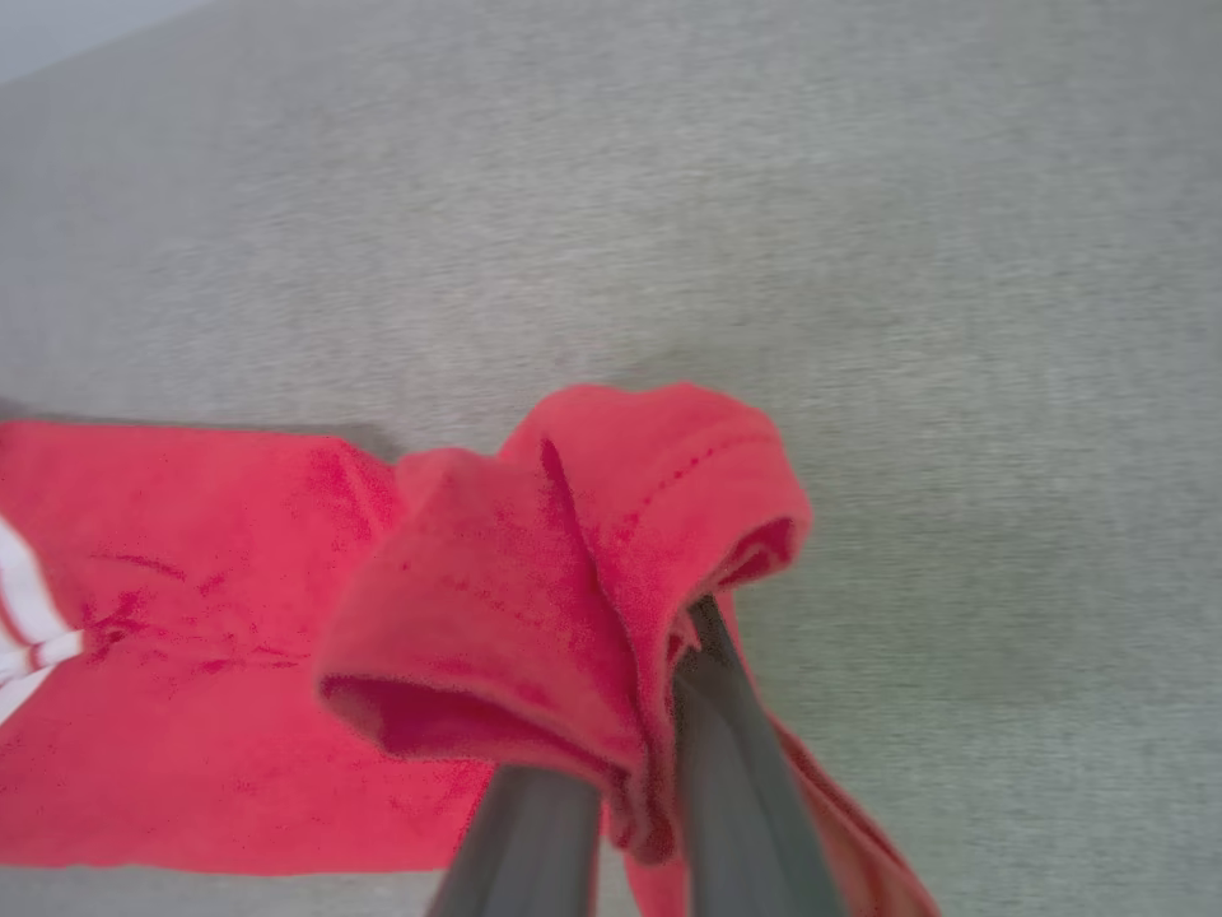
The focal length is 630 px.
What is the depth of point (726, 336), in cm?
18.3
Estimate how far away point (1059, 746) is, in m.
0.153
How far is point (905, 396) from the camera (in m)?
0.173
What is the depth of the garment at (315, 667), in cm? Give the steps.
True size ≈ 12.6 cm
Edges: (315, 437), (315, 870)
Apparent size = 870 - 437 = 433 px
Distance from the camera = focal length * true size / apparent size = 630 * 12.6 / 433 = 18.3 cm
